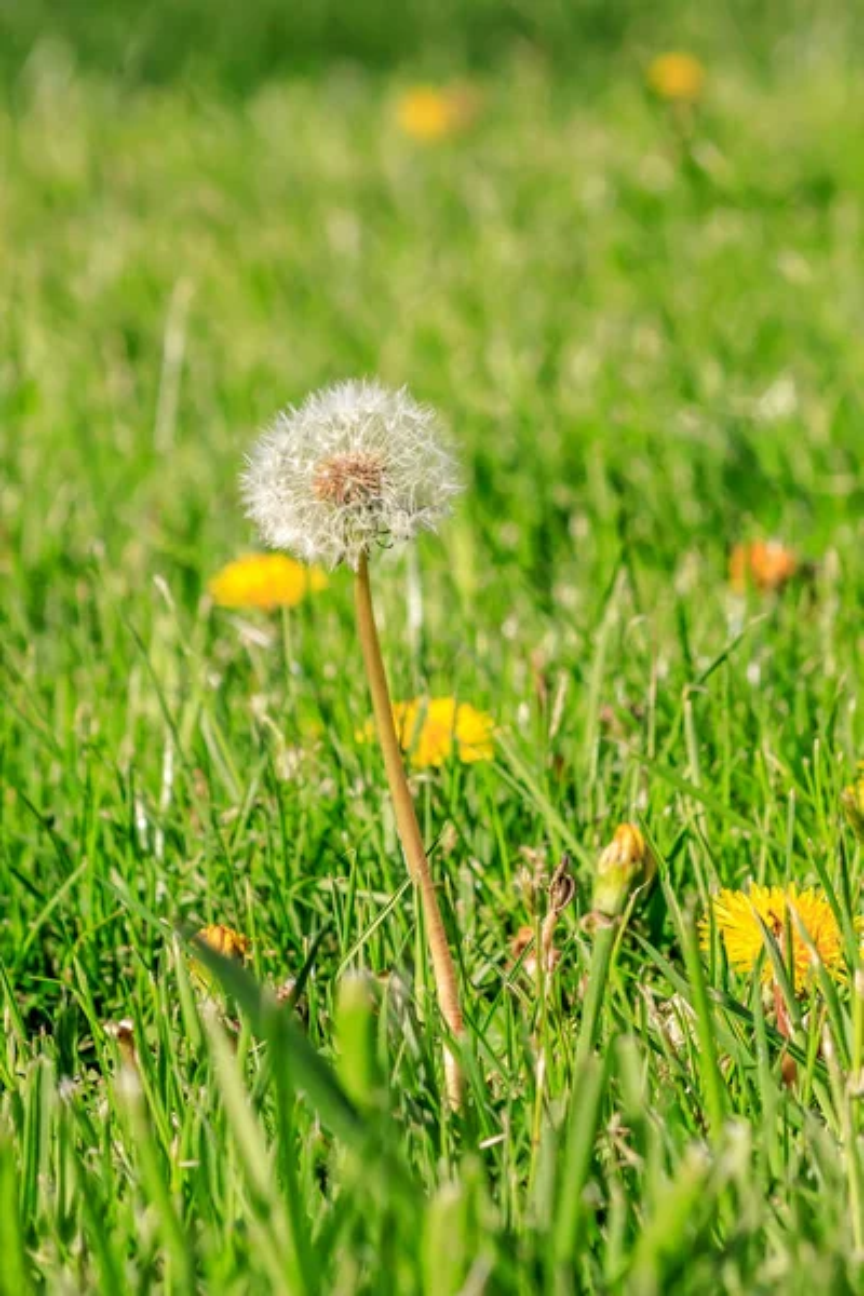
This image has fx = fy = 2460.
sensor-to-yellow dandelion flower @ (774, 919) distance (m):
0.568
the yellow dandelion flower @ (774, 919) to the dandelion stem @ (407, 821) straight line (m):
0.099
the dandelion stem @ (407, 821) depth from viewpoint (m):
0.522
farther from viewpoint the surface at (275, 916) vs the surface at (398, 495):
surface at (275, 916)
3D dist the surface at (398, 495) to the surface at (275, 916) (m):
0.145
camera depth of the surface at (746, 731) (m):
0.698
viewer distance to the surface at (664, 1078) (m):
0.533
